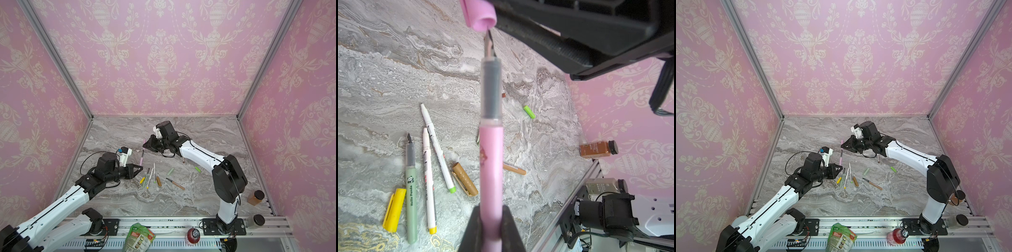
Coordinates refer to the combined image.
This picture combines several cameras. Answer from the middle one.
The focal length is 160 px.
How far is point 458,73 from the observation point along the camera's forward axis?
0.292 meters

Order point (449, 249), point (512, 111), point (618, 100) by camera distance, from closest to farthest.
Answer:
point (449, 249) → point (512, 111) → point (618, 100)

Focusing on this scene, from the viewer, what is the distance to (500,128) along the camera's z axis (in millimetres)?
76

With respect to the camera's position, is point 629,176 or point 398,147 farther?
point 629,176

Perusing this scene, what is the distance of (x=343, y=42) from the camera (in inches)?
6.96

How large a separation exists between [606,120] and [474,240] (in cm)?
75.0

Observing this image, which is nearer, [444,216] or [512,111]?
[444,216]

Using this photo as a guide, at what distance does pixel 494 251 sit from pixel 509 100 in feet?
1.076

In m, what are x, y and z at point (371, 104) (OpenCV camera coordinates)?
(-0.167, -0.025, 0.186)

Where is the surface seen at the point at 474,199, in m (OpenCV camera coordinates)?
(-0.053, 0.111, 0.263)

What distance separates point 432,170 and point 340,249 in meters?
0.108

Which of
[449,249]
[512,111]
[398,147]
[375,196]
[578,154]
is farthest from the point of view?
[578,154]

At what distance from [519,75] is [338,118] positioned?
14.85 inches

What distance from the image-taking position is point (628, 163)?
672mm

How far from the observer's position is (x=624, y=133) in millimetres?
661

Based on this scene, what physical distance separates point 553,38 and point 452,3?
32.7 centimetres

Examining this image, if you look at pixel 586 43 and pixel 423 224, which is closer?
pixel 586 43

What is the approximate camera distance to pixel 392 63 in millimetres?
213

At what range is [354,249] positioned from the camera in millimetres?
153

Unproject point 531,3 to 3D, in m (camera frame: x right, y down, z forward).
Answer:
(0.011, -0.052, 0.074)

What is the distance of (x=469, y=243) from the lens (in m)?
0.067

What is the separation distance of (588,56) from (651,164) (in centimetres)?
72.8

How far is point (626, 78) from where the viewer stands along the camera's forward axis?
62.6cm
